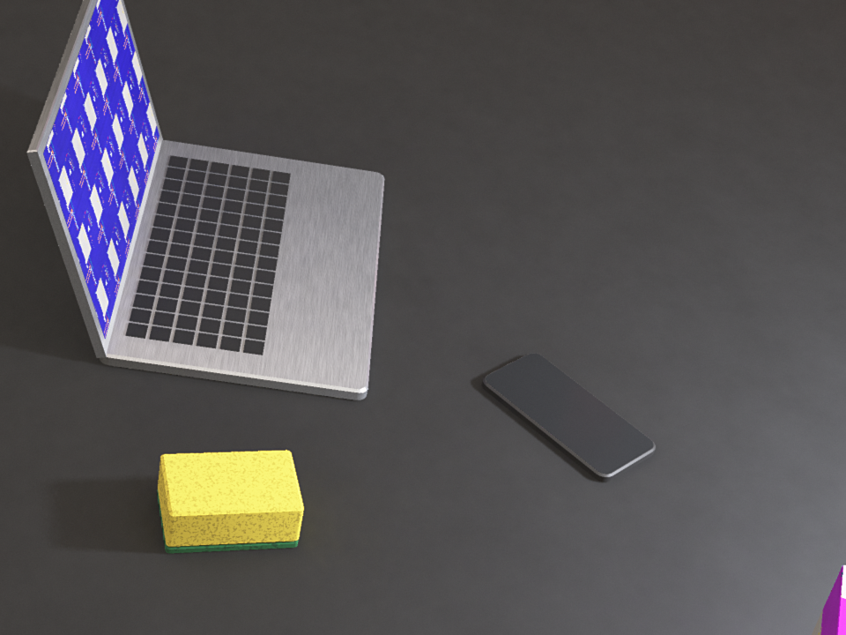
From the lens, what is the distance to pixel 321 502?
134.0 cm

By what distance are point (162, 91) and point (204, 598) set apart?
658mm

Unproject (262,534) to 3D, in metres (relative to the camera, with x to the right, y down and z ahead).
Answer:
(-0.115, 0.156, 1.282)

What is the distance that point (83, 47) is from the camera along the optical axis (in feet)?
4.706

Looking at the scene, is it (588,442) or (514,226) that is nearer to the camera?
(588,442)

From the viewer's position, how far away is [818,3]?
2130mm

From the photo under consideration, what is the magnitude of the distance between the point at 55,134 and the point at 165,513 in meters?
0.300

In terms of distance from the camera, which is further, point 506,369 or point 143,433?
point 506,369

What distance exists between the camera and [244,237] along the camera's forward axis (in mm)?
1560

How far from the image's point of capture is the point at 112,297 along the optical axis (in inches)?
56.86

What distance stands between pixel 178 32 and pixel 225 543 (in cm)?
72.8

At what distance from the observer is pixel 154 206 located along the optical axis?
1.576 metres

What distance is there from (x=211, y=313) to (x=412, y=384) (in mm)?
176

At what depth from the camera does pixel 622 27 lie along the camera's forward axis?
6.567 ft

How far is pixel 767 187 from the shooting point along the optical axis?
178.9 cm

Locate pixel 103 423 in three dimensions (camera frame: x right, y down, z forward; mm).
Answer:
(-245, 81, 1368)

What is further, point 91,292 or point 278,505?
point 91,292
